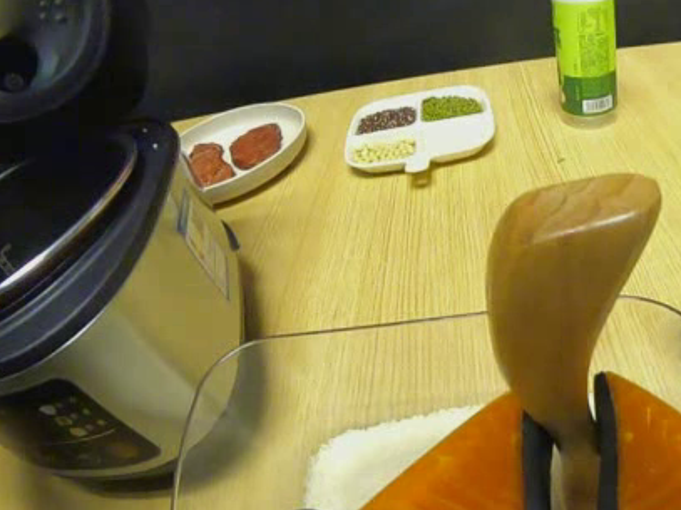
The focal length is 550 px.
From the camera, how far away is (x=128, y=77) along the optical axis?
0.325 meters

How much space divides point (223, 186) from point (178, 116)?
1.179 ft

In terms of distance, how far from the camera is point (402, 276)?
392 mm

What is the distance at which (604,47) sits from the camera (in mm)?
404

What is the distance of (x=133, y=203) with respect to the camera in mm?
253

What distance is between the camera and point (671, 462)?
91 mm

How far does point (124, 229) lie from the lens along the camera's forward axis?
0.237 metres

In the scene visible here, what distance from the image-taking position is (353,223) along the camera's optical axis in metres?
0.466

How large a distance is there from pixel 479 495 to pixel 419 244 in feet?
1.072

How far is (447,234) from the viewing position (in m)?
0.411

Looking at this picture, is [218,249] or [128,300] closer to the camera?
[128,300]

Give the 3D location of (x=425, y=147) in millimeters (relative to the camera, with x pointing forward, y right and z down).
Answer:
(504, 81, -117)

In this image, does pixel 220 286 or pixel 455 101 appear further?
pixel 455 101

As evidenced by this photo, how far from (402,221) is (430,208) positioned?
28 mm

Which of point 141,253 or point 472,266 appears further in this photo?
point 472,266

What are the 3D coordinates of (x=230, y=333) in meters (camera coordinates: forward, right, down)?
(0.325, -0.071, 0.055)

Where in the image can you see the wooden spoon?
(564, 290)

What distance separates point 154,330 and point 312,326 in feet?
0.500
